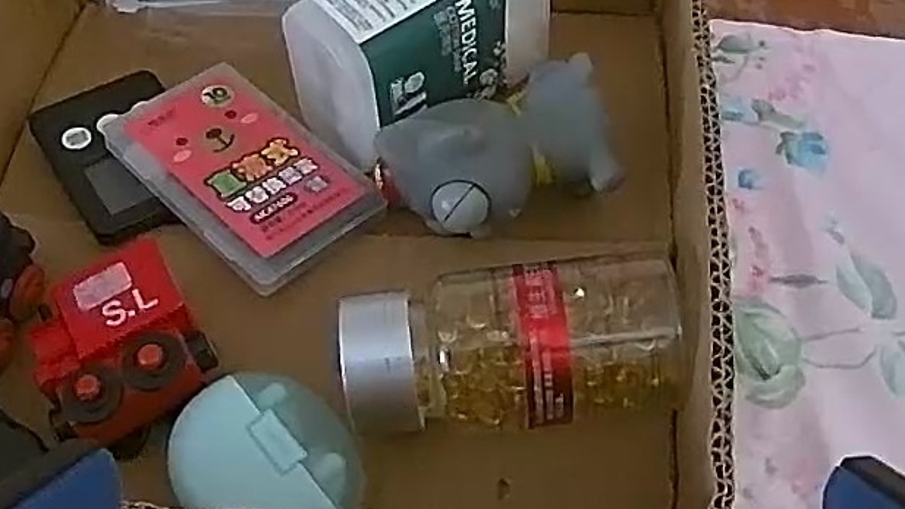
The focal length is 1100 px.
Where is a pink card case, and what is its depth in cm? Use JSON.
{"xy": [248, 176], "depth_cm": 35.0}
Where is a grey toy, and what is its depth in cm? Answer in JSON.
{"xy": [497, 154], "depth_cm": 32.4}
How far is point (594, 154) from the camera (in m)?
0.335
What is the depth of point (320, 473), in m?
0.288
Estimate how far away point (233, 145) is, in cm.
35.9
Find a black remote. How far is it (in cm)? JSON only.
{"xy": [94, 154], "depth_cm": 36.2}
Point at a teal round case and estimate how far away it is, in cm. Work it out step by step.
Location: (261, 445)
Edge pixels: (169, 438), (357, 451)
Span in the image = √((357 − 169)² + (451 − 438)²) = 188 px
Physical span ≈ 5.3 cm
Depth = focal length × physical span / span in the image = 1100 × 5.3 / 188 = 31.0 cm
